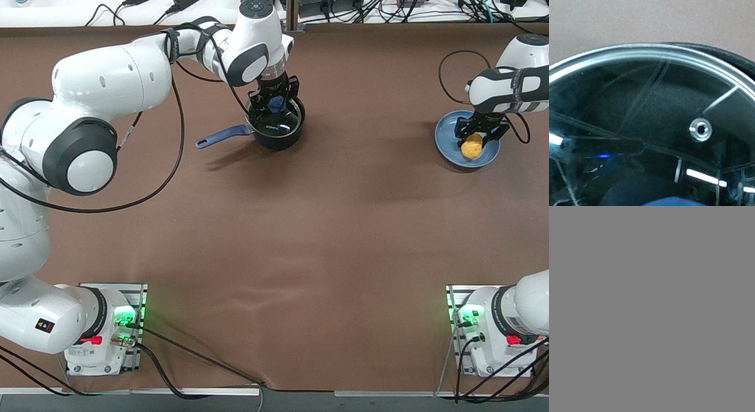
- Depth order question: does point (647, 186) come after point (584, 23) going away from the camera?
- nope
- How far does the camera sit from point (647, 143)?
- roughly 181mm
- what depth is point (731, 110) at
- roughly 175mm
